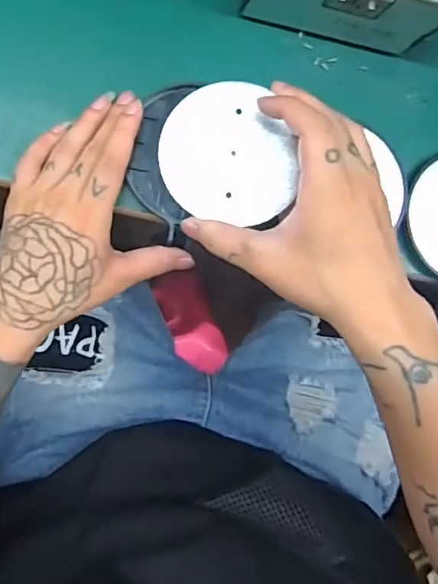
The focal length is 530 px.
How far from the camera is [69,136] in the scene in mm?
336

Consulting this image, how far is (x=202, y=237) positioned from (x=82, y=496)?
0.759 feet

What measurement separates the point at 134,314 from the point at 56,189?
0.246m

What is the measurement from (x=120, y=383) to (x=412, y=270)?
27.0 cm

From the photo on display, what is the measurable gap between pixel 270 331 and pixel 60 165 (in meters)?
0.345

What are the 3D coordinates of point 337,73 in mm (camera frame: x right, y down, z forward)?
(86, -166, 386)

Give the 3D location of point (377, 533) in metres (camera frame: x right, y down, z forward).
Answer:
(0.118, 0.181, 0.487)

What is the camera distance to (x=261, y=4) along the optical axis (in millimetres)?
357

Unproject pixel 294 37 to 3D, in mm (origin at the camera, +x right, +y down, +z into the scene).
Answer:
(54, -191, 375)

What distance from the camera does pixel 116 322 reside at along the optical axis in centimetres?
53.2

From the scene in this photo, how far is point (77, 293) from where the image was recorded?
33.4 cm

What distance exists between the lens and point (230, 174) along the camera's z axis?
1.120ft

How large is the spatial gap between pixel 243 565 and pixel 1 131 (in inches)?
12.96

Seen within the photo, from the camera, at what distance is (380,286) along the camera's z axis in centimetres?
31.4

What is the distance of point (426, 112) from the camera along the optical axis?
401mm

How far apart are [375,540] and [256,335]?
0.214m

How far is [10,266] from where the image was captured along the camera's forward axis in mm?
327

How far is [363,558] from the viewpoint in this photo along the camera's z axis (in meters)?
0.461
